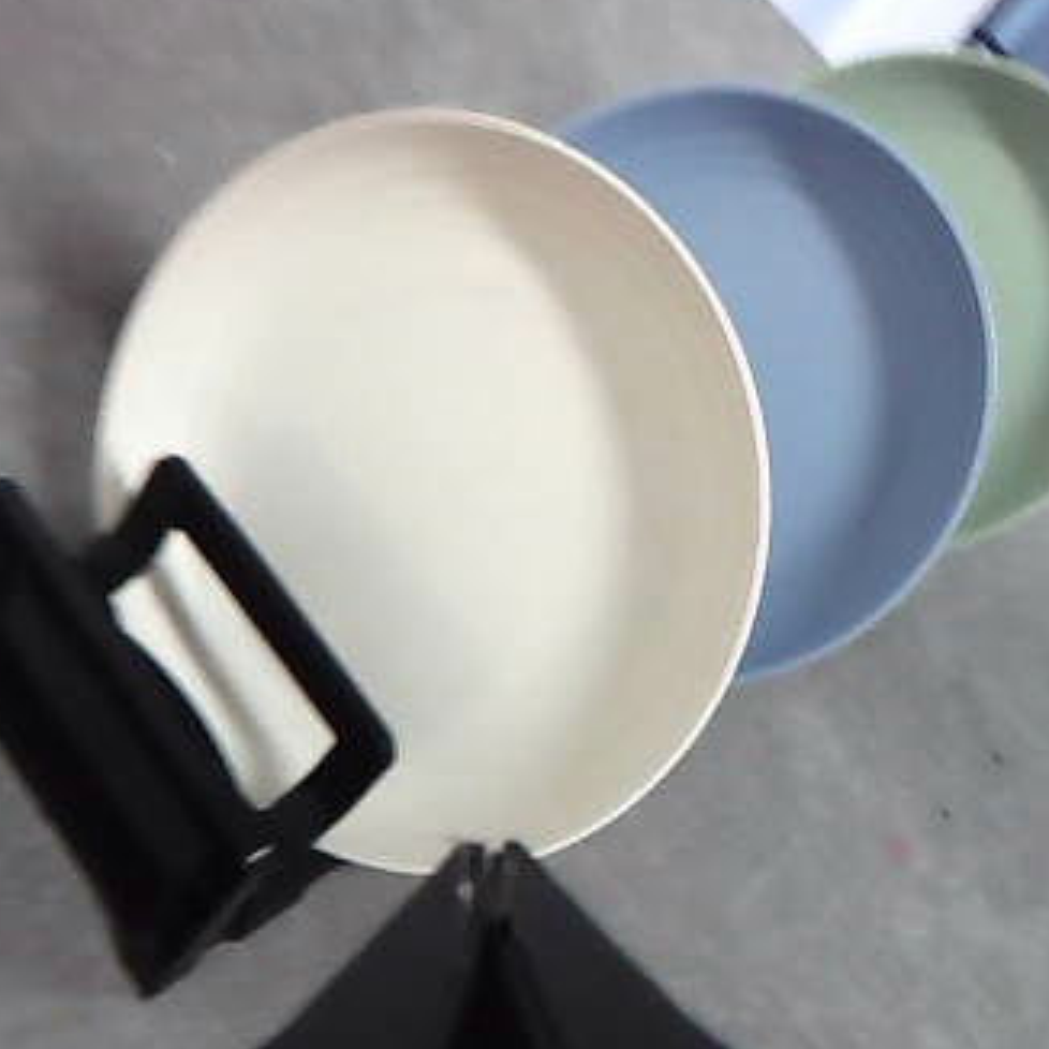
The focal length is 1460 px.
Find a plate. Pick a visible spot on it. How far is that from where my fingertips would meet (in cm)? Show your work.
Where the fingertips would meet: at (499, 948), depth ~ 12.3 cm
Plate: at (432, 352), depth ~ 40.7 cm
Ahead = object depth - fingertip depth = 40.7 - 12.3 = 28.4 cm
Right of the fingertips ~ -1.6 cm
Down from the fingertips ~ -9.8 cm
Straight-line distance = sqrt(ahead**2 + right**2 + down**2) = sqrt(28.4**2 + (-1.6)**2 + (-9.8)**2) = 30.1 cm
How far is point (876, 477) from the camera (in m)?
0.472
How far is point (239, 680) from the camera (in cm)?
42.1
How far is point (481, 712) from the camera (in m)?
0.404
